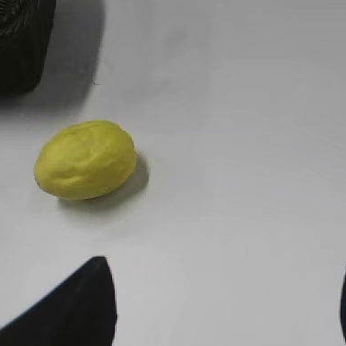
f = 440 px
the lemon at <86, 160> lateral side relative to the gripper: left
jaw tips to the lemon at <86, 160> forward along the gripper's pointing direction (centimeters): 22.5
